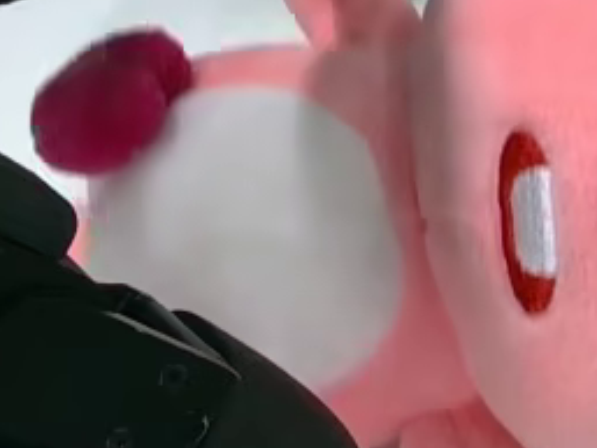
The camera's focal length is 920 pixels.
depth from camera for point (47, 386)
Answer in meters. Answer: Roughly 0.093 meters
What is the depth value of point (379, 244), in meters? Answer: Roughly 0.144 meters
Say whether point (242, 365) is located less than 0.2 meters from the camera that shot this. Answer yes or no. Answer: Yes
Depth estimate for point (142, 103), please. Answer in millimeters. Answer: Roughly 145 millimeters
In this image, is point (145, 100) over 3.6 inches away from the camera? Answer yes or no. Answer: Yes
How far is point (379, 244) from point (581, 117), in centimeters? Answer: Roughly 3.6 centimeters
